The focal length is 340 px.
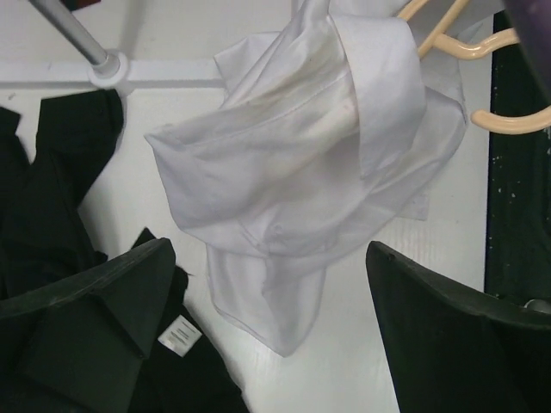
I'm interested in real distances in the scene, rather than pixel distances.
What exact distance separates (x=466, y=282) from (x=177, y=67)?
1.391 feet

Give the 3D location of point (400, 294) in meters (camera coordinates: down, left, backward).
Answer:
(0.028, -0.040, -0.112)

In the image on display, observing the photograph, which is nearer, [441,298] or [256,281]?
[441,298]

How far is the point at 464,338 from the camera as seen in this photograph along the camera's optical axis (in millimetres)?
75

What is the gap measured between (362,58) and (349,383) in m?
0.315

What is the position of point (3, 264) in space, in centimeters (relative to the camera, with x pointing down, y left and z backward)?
(5.7, 28.7, -34.6)

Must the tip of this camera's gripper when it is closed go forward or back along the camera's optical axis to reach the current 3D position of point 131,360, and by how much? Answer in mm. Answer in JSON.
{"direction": "back", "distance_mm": 33}

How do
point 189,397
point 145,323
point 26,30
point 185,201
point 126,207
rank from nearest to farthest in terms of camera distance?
point 145,323, point 185,201, point 189,397, point 126,207, point 26,30

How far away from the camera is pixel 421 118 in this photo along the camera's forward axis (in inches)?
9.23

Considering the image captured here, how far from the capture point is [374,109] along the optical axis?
0.220 m

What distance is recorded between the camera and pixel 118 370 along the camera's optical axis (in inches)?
4.21

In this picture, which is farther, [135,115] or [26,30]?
[26,30]

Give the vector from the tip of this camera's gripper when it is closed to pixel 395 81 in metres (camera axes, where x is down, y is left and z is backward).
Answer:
(-0.098, -0.079, -0.064)

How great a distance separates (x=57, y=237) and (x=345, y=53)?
335mm

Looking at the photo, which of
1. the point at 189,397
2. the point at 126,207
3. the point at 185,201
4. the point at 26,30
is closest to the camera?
the point at 185,201

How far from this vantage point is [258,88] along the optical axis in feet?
0.701

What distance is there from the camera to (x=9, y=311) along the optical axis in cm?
7.3

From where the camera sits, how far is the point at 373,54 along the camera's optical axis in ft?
0.695

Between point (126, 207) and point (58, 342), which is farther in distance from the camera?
point (126, 207)

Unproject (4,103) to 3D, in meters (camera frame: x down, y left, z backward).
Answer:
(-0.148, 0.383, -0.465)

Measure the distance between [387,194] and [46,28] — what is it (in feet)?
1.728

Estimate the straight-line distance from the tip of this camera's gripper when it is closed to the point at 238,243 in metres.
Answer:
0.176

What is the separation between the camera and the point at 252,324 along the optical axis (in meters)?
0.370

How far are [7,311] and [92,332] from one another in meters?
0.023

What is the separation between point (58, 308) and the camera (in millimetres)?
77

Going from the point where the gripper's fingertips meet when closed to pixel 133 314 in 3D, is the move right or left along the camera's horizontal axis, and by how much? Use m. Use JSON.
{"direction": "left", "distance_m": 0.046}

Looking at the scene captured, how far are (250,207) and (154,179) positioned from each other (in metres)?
0.189
